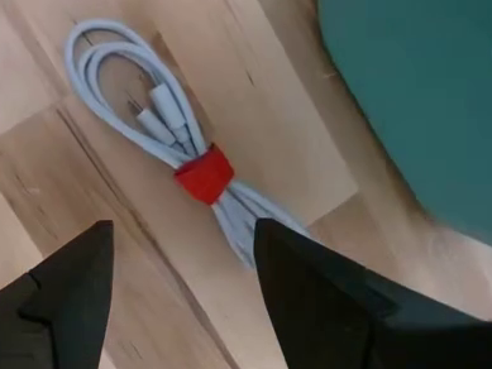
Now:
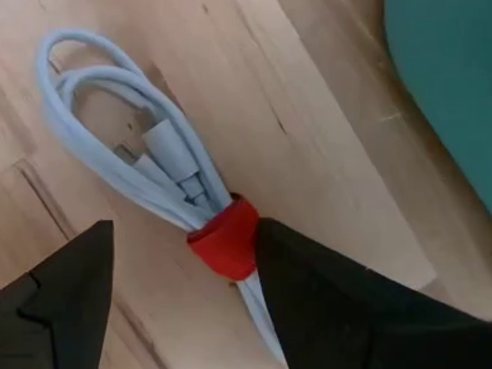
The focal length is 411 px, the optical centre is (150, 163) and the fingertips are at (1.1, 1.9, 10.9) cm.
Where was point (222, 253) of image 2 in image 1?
[200, 185]
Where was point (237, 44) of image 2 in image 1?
[219, 17]
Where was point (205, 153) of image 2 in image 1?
[191, 111]
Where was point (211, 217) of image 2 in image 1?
[192, 160]
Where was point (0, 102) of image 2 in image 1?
[39, 55]
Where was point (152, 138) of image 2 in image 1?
[153, 95]
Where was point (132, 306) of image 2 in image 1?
[140, 212]
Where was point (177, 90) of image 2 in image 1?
[174, 50]
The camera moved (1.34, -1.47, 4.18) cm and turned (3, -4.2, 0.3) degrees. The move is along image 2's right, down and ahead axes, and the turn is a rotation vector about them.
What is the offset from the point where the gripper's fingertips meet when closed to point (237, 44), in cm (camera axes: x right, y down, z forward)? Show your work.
Same point in image 1: (219, 17)
Lens distortion: small
With the camera's turn undone = (219, 17) rotated by (-3, 4.2, -0.3) degrees = (248, 38)
Shift in x = 248 - 237 = 11 px
Pixels from centre = 248 - 150 = 98 px
Depth = (focal length * move right - pixels from centre * move ahead) / shift = (411 * 1.34 - 98 * 4.18) / 11 = (550.74 - 409.64) / 11 = 141.1 / 11 = 12.8 cm
Right of the camera = (x - centre x) * depth / focal length = (237 - 150) * 12.8 / 411 = 2.7 cm
Down from the camera = (y - centre y) * depth / focal length = (44 - 163) * 12.8 / 411 = -3.7 cm
From the fingertips = (right, down, depth) - fingertips = (2.7, -3.7, 12.8) - (1.1, 1.9, 10.9) = (1.6, -5.6, 1.9) cm
If I closed now, would that point be between the fingertips? no
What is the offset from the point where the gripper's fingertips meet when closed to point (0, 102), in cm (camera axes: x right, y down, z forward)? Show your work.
Same point in image 1: (39, 55)
Lens distortion: small
With the camera's turn undone = (39, 55) rotated by (-3, 4.2, -0.3) degrees = (71, 80)
Shift in x = 71 - 0 = 71 px
Pixels from centre = 71 - 150 = -79 px
Depth = (focal length * move right - pixels from centre * move ahead) / shift = (411 * 1.34 - (-79) * 4.18) / 71 = (550.74 - (-330.22)) / 71 = 880.96 / 71 = 12.4 cm
Right of the camera = (x - centre x) * depth / focal length = (0 - 150) * 12.4 / 411 = -4.5 cm
Down from the camera = (y - centre y) * depth / focal length = (102 - 163) * 12.4 / 411 = -1.8 cm
From the fingertips = (right, down, depth) - fingertips = (-4.5, -1.8, 12.4) - (1.1, 1.9, 10.9) = (-5.6, -3.7, 1.5) cm
If I closed now, would that point be between the fingertips? no
